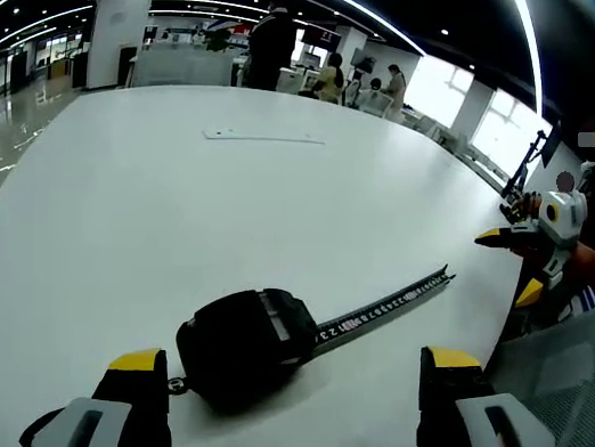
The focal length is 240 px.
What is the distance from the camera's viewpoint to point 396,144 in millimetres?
918

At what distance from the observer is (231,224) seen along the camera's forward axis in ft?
0.902

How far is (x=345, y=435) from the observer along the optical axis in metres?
0.130

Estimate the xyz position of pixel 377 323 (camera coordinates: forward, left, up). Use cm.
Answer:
(22.4, -8.2, -10.2)

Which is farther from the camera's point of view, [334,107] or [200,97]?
[334,107]

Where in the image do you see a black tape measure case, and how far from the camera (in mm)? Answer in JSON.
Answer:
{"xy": [246, 343], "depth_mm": 101}

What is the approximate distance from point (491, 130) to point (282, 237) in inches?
223.86

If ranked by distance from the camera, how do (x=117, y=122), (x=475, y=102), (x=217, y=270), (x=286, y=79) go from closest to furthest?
(x=217, y=270) < (x=117, y=122) < (x=286, y=79) < (x=475, y=102)

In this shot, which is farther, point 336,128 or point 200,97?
point 336,128

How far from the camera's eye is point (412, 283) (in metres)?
0.287

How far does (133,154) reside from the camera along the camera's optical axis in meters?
0.325

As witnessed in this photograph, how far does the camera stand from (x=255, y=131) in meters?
0.525

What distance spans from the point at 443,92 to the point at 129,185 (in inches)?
246.70

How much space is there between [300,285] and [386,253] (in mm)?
148

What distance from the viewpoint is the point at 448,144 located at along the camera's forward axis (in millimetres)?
3718

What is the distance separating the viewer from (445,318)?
252mm

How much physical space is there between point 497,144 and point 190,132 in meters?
5.584

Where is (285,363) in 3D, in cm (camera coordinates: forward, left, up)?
(11.5, 0.7, -7.5)

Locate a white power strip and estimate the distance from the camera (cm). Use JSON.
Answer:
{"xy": [262, 136], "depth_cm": 51.1}
